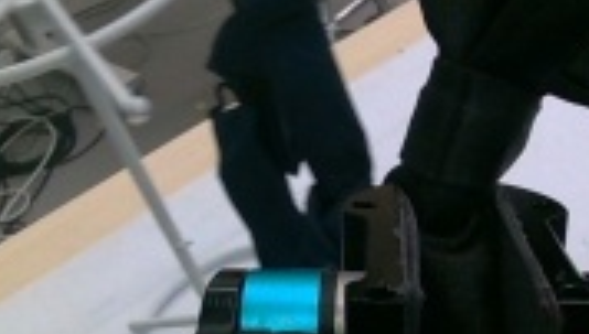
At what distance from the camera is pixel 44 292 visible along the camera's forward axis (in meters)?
0.413

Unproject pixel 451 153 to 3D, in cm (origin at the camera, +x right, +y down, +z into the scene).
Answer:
(2.0, -0.2, 8.9)

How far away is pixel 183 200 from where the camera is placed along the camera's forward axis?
17.43 inches

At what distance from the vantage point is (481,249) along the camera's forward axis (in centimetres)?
9.2

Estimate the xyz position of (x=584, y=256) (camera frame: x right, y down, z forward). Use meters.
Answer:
(0.145, 0.045, 0.343)

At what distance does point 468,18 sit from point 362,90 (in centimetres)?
39.9

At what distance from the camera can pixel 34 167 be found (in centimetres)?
161.5

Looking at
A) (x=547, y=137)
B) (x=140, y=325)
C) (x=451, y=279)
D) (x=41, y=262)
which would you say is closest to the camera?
(x=451, y=279)

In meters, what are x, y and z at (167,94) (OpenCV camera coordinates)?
(-0.288, -0.165, 1.723)

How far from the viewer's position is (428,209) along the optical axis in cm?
9.3

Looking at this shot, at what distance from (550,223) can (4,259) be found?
0.432 meters

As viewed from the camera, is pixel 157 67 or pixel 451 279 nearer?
pixel 451 279

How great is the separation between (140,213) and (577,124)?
27.1cm

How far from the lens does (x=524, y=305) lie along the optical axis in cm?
8.0

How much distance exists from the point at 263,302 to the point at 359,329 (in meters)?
0.014

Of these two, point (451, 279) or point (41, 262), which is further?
point (41, 262)

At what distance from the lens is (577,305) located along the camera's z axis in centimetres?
7.3

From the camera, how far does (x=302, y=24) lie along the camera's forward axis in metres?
0.188

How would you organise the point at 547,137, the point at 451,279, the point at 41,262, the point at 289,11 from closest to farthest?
the point at 451,279
the point at 289,11
the point at 547,137
the point at 41,262

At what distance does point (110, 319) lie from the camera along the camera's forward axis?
38.8 centimetres

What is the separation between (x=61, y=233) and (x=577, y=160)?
1.040 ft

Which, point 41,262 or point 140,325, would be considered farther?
point 41,262
